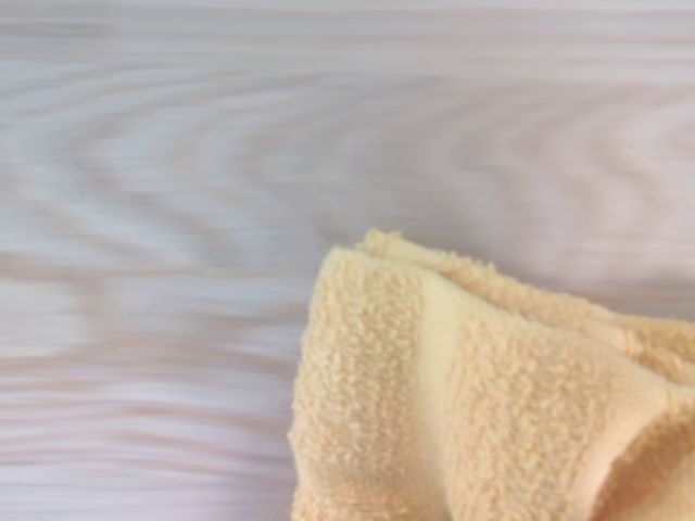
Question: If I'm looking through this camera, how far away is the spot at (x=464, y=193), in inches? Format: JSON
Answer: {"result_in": 6.6}

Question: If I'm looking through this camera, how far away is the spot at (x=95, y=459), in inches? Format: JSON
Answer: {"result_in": 6.4}

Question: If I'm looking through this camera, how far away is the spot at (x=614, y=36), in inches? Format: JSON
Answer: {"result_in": 6.8}

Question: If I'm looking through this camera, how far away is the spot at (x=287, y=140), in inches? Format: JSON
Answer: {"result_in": 6.7}

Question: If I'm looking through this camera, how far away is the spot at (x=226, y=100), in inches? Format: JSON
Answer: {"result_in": 6.7}

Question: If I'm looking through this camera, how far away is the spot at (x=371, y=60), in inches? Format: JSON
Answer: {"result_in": 6.8}

